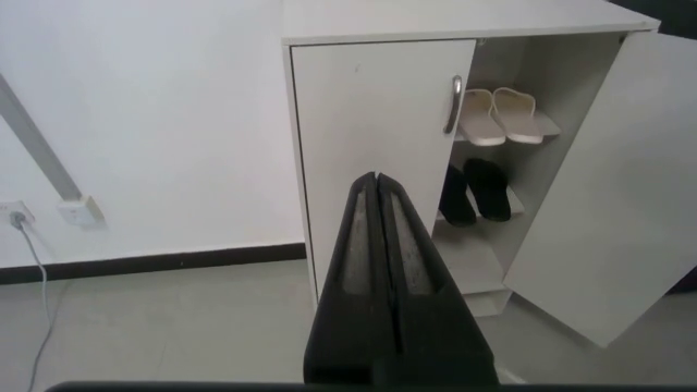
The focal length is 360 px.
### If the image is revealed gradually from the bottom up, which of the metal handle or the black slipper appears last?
the metal handle

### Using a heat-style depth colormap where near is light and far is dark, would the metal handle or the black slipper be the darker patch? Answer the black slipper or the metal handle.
the black slipper

